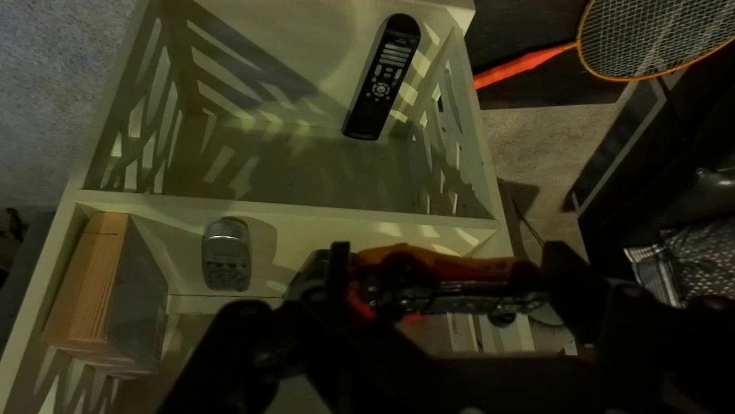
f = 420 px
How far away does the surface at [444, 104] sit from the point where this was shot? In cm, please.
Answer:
It's about 56.1 centimeters away.
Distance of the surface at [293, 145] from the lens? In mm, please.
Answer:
684 millimeters.
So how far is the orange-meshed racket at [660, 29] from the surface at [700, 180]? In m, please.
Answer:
That's roughly 0.572 meters.
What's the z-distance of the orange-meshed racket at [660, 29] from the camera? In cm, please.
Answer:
67.6 centimeters or so.
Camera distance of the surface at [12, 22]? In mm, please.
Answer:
Around 1089 millimeters.
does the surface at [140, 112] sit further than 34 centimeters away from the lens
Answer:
yes
